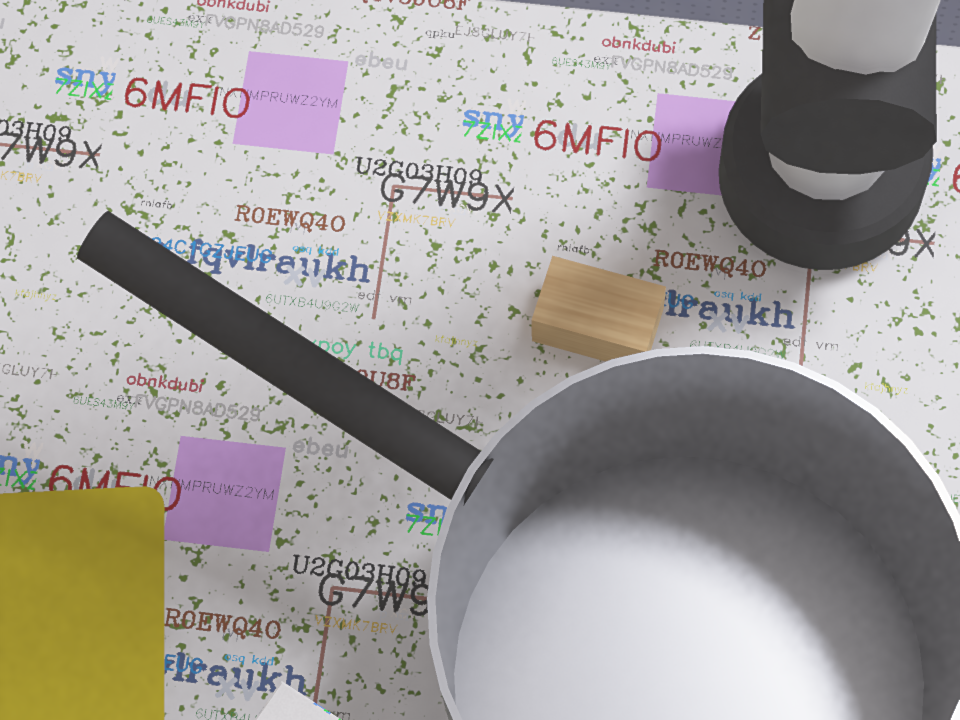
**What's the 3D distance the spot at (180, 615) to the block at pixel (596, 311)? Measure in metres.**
0.212 m.

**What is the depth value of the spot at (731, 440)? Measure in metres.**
1.069 m.

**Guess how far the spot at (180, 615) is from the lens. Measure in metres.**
1.077 m.

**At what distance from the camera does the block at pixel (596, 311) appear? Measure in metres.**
1.095 m.

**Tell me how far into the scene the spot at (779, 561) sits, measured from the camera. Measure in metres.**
1.075 m.

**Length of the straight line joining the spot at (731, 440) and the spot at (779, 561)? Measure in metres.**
0.054 m.

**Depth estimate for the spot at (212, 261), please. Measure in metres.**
1.133 m.

